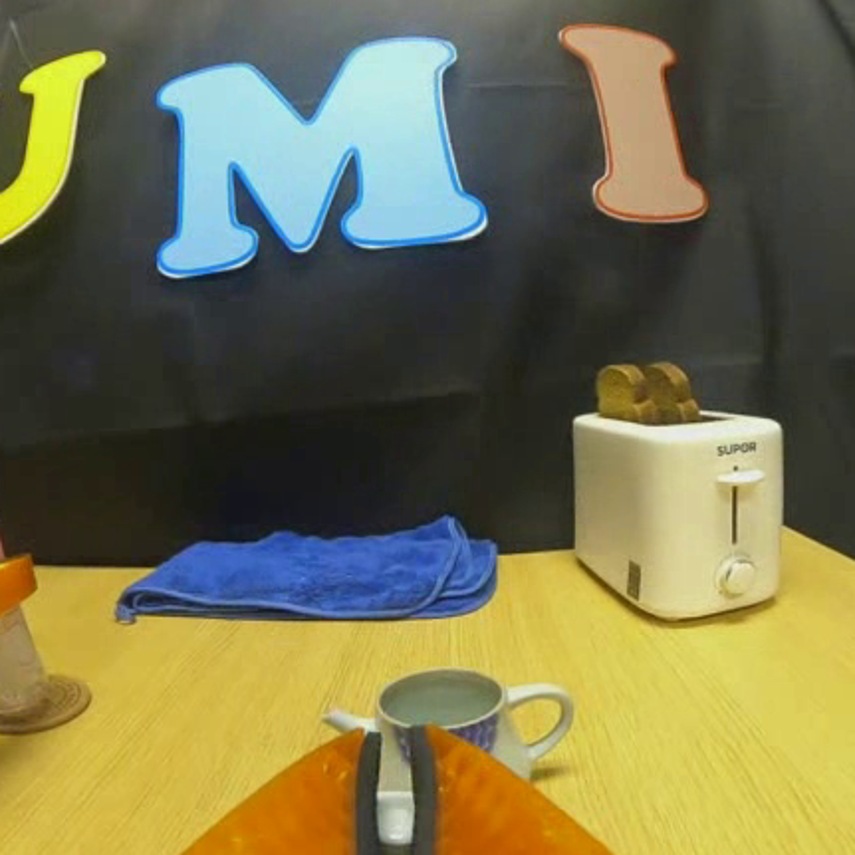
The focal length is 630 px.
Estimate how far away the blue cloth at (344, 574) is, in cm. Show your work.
Physical size ~ 36.0 cm
Edges: (126, 592), (494, 563)
Size in the image = sqrt((494 - 126)**2 + (592 - 563)**2) = 369 px
Depth = focal length * physical size / size in the image = 630 * 36.0 / 369 = 61.5 cm
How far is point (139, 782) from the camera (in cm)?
28.7
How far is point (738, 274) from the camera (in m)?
0.633
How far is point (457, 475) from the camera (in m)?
0.675
